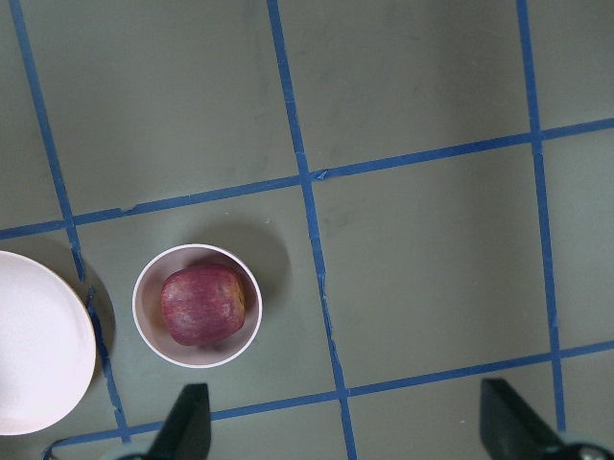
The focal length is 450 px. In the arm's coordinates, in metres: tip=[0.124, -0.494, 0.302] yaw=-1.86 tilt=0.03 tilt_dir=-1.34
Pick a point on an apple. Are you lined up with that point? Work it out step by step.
Apple: pixel (203, 299)
Going straight down, the gripper lands at: (316, 260)
Offset right in the picture ≈ -0.103 m
Offset up in the picture ≈ -0.021 m
Picture right, in the arm's axes = (cos(yaw), sin(yaw)) = (cos(-1.86), sin(-1.86)) = (-0.285, -0.958)
Picture up, in the arm's axes = (-sin(yaw), cos(yaw)) = (0.958, -0.285)
Move = offset right × picture right + offset up × picture up = -0.103 × (-0.285, -0.958) + (-0.021) × (0.958, -0.285) = (0.009, 0.105) m
Goal = tip + move = (0.124, -0.494) + (0.009, 0.105) = (0.133, -0.389) m
Distance to move = √(0.009² + 0.105²) = 0.105 m
Lined up (within 0.02 m)? 0.105 ≥ 0.02, so no
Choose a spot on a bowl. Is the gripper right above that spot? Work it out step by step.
Bowl: pixel (184, 256)
Going straight down, the gripper lands at: (316, 260)
Offset right in the picture ≈ -0.129 m
Offset up in the picture ≈ 0.012 m
Picture right, in the arm's axes = (cos(yaw), sin(yaw)) = (cos(-1.86), sin(-1.86)) = (-0.285, -0.958)
Picture up, in the arm's axes = (-sin(yaw), cos(yaw)) = (0.958, -0.285)
Move = offset right × picture right + offset up × picture up = -0.129 × (-0.285, -0.958) + 0.012 × (0.958, -0.285) = (0.048, 0.120) m
Goal = tip + move = (0.124, -0.494) + (0.048, 0.120) = (0.172, -0.374) m
Distance to move = √(0.048² + 0.120²) = 0.129 m
Lined up (within 0.02 m)? 0.129 ≥ 0.02, so no
